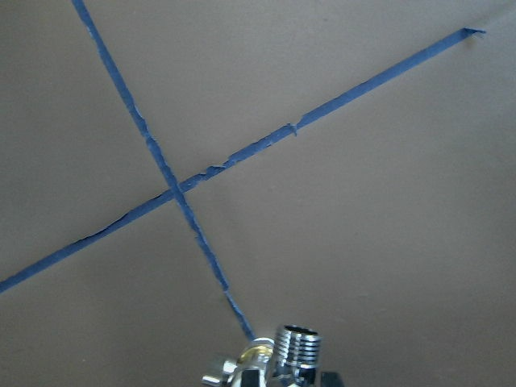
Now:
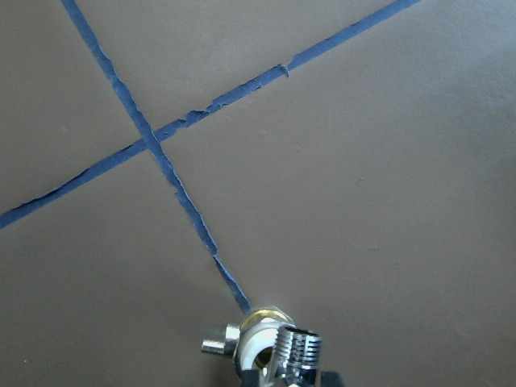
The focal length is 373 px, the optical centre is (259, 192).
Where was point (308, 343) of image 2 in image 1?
moved
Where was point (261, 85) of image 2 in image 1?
[272, 143]
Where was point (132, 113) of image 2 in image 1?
[162, 167]
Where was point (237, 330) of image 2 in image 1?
[233, 365]
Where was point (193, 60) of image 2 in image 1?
[213, 119]
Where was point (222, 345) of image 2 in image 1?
[219, 380]
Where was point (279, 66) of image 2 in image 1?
[288, 125]
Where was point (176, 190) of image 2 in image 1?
[196, 235]
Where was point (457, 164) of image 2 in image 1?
[452, 222]
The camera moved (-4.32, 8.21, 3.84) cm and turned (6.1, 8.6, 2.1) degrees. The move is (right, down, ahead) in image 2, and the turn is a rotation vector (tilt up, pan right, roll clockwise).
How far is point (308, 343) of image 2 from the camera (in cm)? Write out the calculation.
Match in image 1: it moved, so can't triangulate
Depth by eye: about 15.3 cm
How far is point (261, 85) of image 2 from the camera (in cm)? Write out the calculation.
Match in image 1: (272, 143)
Lens distortion: small
Without the rotation = (272, 143) rotated by (-6.1, -8.6, -2.1) degrees = (215, 183)
Disparity in y = 183 - 85 = 98 px
Pixels from centre = 183 - 192 = -9 px
Depth = (focal length * move down - pixels from centre * move ahead) / disparity = (373 * 8.21 - (-9) * 3.84) / 98 = (3062.33 - (-34.56)) / 98 = 3096.89 / 98 = 31.6 cm
